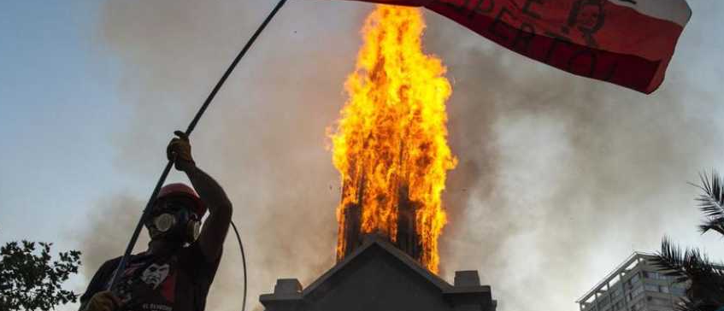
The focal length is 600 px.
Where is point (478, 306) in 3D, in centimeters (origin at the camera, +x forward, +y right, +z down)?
(1528, 294, 381)

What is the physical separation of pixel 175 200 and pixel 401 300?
12.7 meters

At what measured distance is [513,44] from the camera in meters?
6.30

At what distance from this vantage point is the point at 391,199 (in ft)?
93.6

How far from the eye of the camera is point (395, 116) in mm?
31549

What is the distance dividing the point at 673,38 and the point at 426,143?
24770 mm

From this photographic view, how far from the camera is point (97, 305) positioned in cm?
292

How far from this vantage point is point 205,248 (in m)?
3.70

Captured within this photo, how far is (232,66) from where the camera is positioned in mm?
4585

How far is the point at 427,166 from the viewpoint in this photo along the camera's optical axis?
3003 cm

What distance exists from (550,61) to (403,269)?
11292mm

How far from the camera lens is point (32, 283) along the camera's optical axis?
710 inches

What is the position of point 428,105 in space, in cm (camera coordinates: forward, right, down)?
(3199, 355, -266)

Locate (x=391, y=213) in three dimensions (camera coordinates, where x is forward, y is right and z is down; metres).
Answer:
(27.92, 1.39, 2.67)

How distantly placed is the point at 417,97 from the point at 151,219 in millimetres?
28646

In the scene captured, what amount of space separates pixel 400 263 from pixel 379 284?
2.70ft

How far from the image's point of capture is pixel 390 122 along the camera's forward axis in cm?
3133

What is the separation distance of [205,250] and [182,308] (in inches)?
14.5

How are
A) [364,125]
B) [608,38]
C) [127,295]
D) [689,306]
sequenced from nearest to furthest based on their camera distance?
[127,295] → [608,38] → [689,306] → [364,125]

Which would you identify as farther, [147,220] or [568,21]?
[568,21]

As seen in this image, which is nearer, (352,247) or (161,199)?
(161,199)

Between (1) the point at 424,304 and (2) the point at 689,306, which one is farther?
(1) the point at 424,304

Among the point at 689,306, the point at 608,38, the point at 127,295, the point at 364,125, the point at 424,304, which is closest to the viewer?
the point at 127,295
